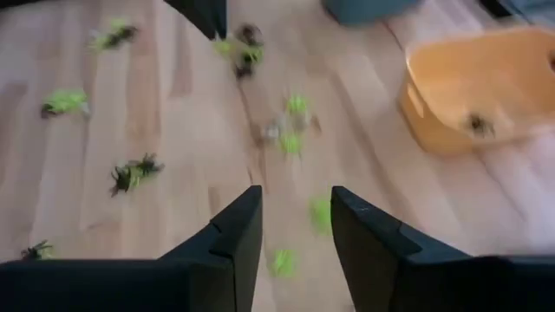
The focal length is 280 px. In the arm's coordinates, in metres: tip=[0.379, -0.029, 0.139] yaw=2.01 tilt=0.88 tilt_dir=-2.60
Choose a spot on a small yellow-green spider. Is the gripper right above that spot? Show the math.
Small yellow-green spider: pixel (284, 256)
Going straight down, the gripper lands at: (309, 260)
Offset right in the picture ≈ -0.022 m
Offset up in the picture ≈ 0.003 m
Picture right, in the arm's axes = (cos(yaw), sin(yaw)) = (cos(2.01), sin(2.01)) = (-0.425, 0.905)
Picture up, in the arm's axes = (-sin(yaw), cos(yaw)) = (-0.905, -0.425)
Move = offset right * picture right + offset up * picture up = -0.022 * (-0.425, 0.905) + 0.003 * (-0.905, -0.425) = (0.007, -0.021) m
New position = tip + move = (0.379, -0.029) + (0.007, -0.021) = (0.386, -0.050) m
Length of the move = sqrt(0.007^2 + (-0.021)^2) = 0.022 m
Lined up (within 0.02 m)? 0.022 >= 0.02, so no
